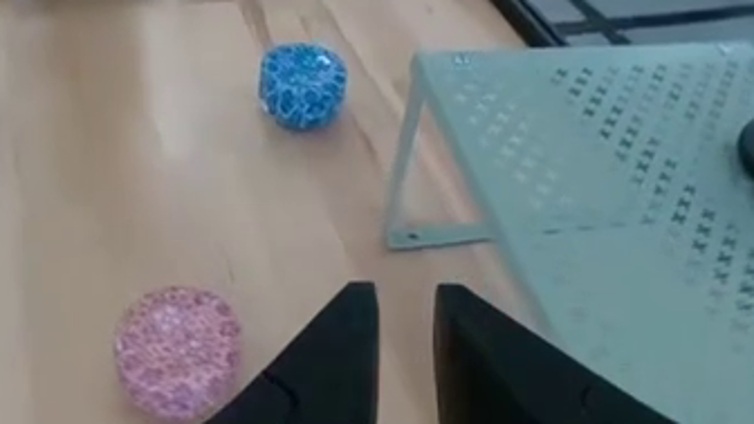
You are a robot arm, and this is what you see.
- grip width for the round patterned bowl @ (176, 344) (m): 0.06
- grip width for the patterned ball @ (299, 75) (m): 0.06
